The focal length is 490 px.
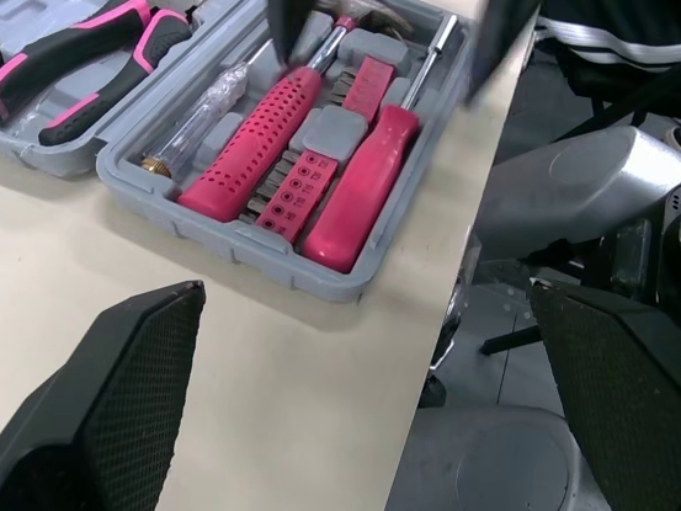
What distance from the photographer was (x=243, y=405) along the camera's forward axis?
0.16 meters

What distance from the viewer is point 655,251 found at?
0.800ft

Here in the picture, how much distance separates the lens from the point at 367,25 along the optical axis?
0.28m

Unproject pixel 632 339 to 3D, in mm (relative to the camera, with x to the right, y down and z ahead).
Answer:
(42, 12, 69)

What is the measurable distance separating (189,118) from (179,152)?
2.0 centimetres

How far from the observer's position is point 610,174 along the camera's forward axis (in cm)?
32.7

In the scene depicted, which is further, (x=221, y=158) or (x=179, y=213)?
(x=221, y=158)

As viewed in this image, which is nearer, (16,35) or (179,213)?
(179,213)

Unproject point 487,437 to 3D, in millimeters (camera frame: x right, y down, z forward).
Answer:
(76, 95, 252)

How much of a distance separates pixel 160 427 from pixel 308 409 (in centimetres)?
9.2

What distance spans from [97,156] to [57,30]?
0.10 meters

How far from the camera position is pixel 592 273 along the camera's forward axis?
27.4 centimetres

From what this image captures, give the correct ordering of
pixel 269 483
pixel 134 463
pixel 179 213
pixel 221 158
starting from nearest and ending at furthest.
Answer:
1. pixel 134 463
2. pixel 269 483
3. pixel 179 213
4. pixel 221 158

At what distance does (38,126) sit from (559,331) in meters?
0.22

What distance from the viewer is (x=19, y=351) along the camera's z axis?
160 millimetres

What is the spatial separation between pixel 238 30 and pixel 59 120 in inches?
3.90

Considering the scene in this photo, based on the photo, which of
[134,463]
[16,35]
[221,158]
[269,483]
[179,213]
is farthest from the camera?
[16,35]

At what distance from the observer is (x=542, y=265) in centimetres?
40.5

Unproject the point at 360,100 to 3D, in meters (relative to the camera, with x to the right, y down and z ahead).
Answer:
(0.009, -0.075, 0.233)

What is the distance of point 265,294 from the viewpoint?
18.5 cm

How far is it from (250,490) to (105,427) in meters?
0.10

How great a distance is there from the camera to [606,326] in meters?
0.08
